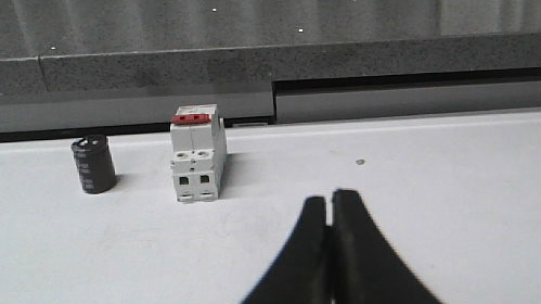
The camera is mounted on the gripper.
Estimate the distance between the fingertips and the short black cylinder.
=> 41.2 centimeters.
